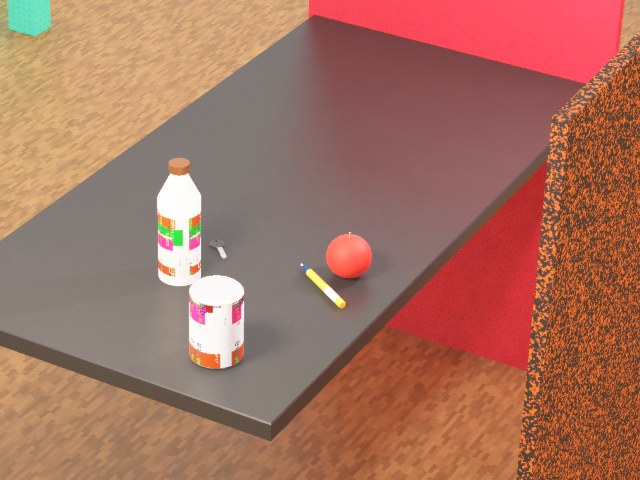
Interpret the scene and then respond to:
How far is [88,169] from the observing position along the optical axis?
4572 mm

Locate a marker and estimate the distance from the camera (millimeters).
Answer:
(324, 287), 2955 millimeters

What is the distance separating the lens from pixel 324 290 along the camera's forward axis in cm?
295.4

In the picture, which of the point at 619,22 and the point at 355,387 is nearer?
the point at 619,22

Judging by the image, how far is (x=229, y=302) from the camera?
273.1cm

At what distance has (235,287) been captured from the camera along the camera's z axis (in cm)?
275.9

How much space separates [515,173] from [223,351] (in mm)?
738

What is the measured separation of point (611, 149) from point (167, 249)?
78.2cm

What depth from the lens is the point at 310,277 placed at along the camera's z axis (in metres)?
2.99

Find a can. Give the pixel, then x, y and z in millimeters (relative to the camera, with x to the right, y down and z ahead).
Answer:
[216,322], at (-139, 111, 2739)

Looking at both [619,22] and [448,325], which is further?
[448,325]

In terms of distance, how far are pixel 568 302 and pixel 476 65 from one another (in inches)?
50.04

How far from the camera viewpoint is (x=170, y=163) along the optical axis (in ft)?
9.50

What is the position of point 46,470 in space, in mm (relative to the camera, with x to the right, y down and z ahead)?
(-485, 408, 3612)

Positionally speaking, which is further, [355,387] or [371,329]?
[355,387]

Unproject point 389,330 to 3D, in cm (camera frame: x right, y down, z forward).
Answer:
(13.8, 17.9, 403.8)

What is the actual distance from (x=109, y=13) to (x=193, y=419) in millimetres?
1823

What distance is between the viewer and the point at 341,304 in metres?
2.92

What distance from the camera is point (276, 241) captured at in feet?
10.12
